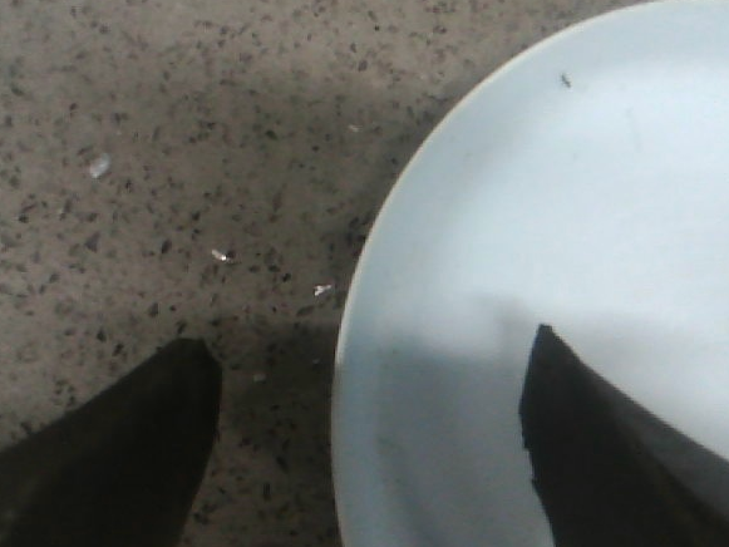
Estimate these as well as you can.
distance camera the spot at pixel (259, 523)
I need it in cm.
About 13.5 centimeters

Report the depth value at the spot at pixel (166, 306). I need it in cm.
About 14.0 centimeters

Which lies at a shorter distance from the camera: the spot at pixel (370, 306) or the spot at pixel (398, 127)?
The spot at pixel (370, 306)

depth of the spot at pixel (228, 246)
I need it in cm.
About 14.3 centimeters

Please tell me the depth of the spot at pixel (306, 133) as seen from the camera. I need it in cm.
About 14.9 centimeters

